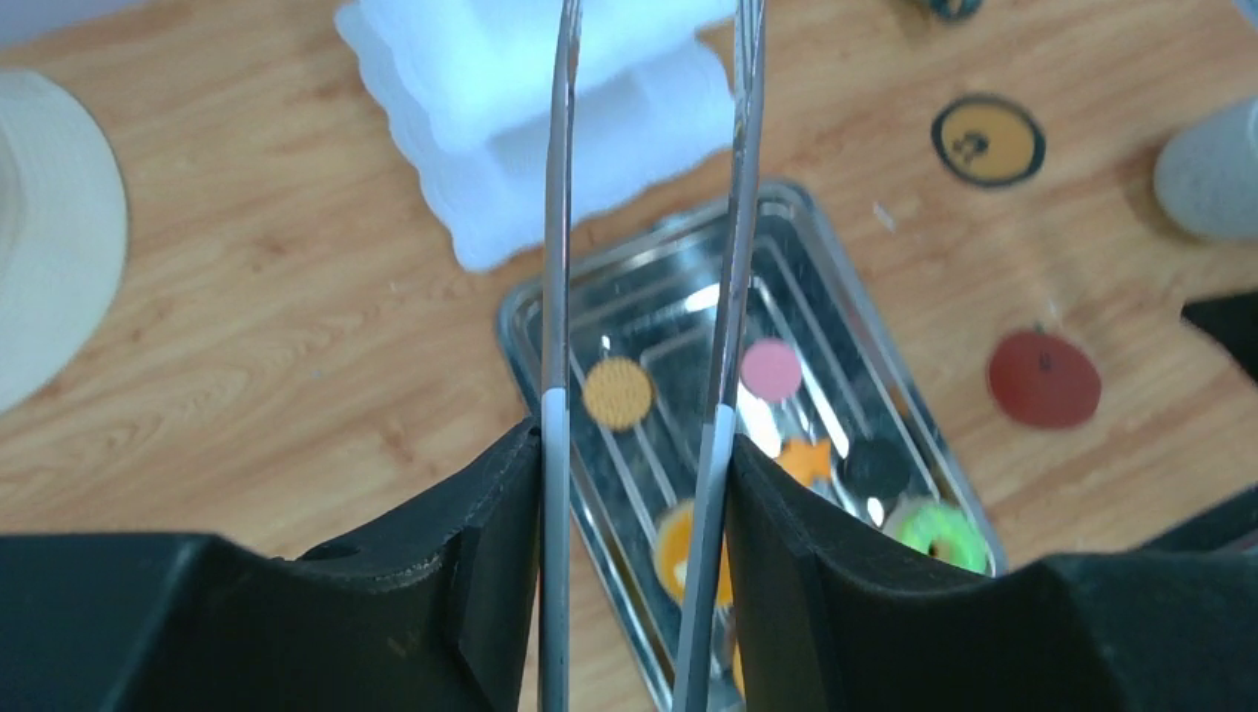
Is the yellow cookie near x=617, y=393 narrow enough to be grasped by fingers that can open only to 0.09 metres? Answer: Yes
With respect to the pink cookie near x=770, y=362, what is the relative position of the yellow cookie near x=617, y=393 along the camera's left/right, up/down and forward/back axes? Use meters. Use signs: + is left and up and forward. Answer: +0.110, -0.022, -0.011
